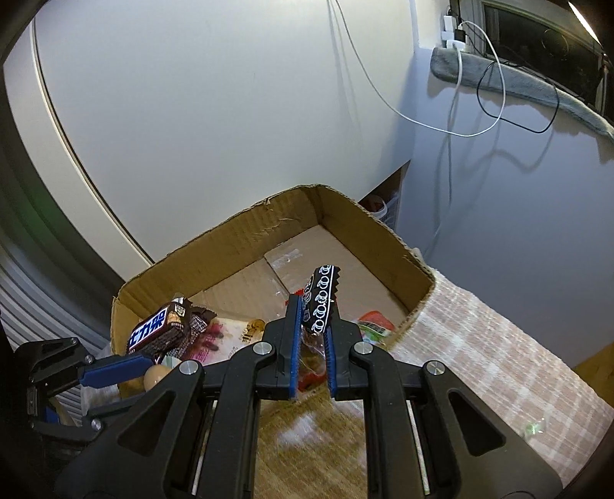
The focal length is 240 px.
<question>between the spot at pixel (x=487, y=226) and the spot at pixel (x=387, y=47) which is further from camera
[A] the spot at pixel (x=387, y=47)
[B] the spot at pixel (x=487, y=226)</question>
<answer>[B]</answer>
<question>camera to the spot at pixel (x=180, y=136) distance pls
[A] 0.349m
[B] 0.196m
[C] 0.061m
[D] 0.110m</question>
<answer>[B]</answer>
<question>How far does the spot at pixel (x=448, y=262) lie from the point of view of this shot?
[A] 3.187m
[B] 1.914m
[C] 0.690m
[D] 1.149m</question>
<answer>[C]</answer>
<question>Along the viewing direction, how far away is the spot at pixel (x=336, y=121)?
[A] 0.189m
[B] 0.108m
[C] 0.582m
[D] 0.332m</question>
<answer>[D]</answer>
